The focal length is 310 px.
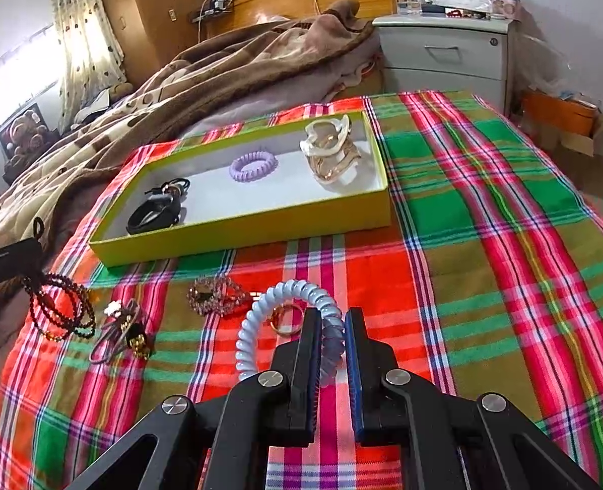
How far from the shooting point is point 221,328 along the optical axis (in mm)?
191

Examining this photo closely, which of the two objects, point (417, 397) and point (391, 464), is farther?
point (391, 464)

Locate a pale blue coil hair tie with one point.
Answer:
[261,309]

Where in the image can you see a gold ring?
(284,323)

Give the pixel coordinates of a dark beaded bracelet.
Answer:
(61, 310)

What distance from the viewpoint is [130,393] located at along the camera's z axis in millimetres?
168

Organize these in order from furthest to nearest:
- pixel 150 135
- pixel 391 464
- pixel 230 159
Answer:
pixel 150 135
pixel 230 159
pixel 391 464

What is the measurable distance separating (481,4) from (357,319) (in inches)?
41.80

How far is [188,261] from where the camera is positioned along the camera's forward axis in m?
0.246

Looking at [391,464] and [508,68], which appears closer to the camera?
[391,464]

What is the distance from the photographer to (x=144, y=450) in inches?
2.17

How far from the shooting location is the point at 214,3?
148.7 cm

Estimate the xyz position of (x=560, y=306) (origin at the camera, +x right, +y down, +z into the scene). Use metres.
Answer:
(0.154, 0.039, 0.136)

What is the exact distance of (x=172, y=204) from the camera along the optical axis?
0.921 feet

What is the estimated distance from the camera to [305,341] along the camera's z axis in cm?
9.8

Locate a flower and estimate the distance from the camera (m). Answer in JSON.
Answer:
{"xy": [123, 336], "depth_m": 0.192}

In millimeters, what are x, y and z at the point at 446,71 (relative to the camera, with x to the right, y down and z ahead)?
(402, -497, 711)

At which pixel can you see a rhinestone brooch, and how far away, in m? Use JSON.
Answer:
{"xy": [214, 295], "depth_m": 0.200}

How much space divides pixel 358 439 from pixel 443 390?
8.7 cm

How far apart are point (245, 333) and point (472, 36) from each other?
2.888ft

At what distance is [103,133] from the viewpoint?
0.810m

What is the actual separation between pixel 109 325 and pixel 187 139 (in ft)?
1.082
